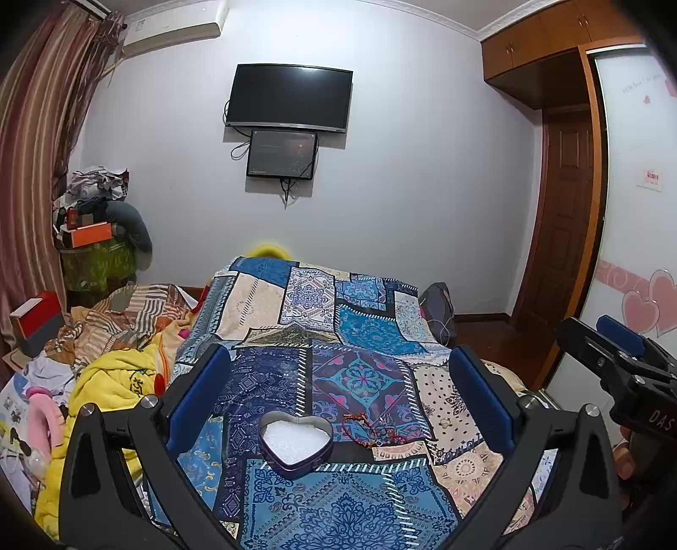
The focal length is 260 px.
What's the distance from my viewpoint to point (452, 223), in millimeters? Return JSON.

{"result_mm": 1733}

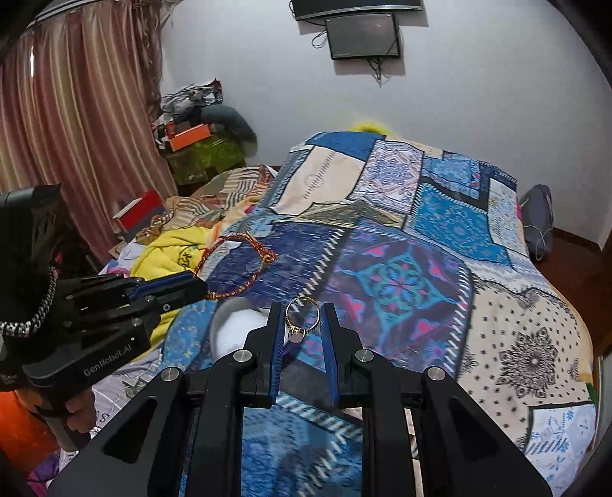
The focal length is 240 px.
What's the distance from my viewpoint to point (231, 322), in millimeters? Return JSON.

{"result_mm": 261}

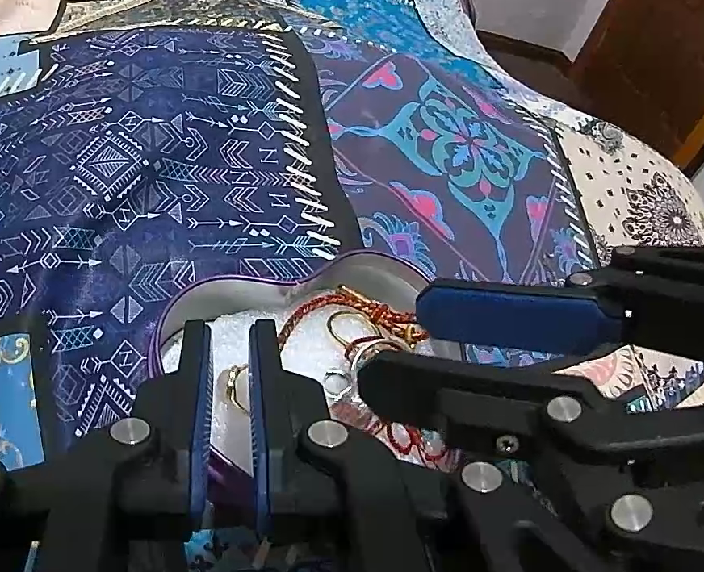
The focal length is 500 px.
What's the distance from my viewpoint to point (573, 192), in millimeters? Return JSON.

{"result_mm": 329}

